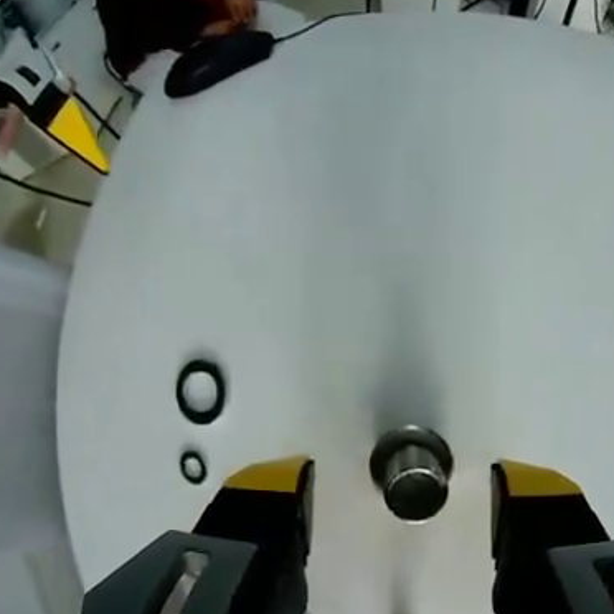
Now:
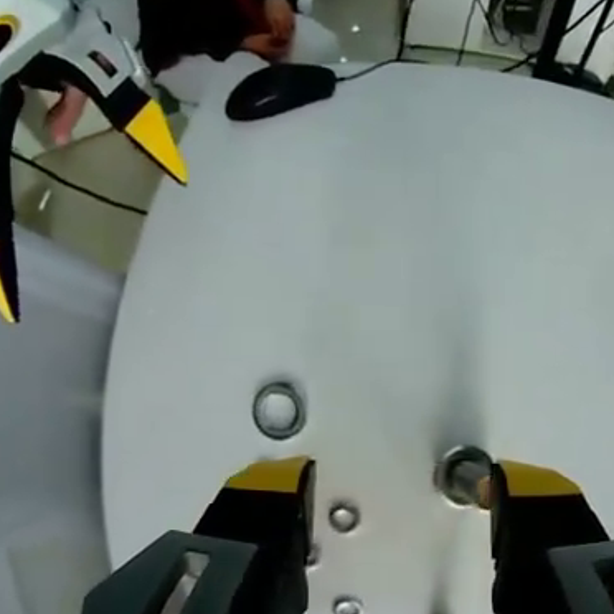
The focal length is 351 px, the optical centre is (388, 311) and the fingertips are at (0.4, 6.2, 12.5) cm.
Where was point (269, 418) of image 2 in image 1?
[192, 400]
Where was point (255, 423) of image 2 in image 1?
[178, 405]
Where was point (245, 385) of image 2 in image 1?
[171, 366]
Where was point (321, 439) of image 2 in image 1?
[245, 424]
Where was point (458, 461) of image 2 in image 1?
[400, 445]
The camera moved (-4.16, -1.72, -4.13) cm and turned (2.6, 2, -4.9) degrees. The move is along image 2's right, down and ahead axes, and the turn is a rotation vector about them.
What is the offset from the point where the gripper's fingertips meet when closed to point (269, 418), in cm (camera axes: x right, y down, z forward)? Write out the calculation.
In image 1: (192, 400)
Lens distortion: too large to triangulate
Depth by eye ≈ 19.9 cm
Right of the camera ≈ -7.2 cm
Down from the camera ≈ 6.6 cm
From the fingertips = (right, down, depth) − fingertips = (-7.2, 6.6, 19.9) − (0.4, 6.2, 12.5) = (-7.6, 0.4, 7.4) cm
Would closing now pinch that exact spot? no
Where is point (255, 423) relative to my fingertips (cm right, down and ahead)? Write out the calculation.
In image 1: (178, 405)
Lens distortion: too large to triangulate
Depth by eye ≈ 19.8 cm
Right of the camera ≈ -8.2 cm
Down from the camera ≈ 6.9 cm
From the fingertips = (right, down, depth) − fingertips = (-8.2, 6.9, 19.8) − (0.4, 6.2, 12.5) = (-8.6, 0.7, 7.3) cm
Would closing now pinch that exact spot? no
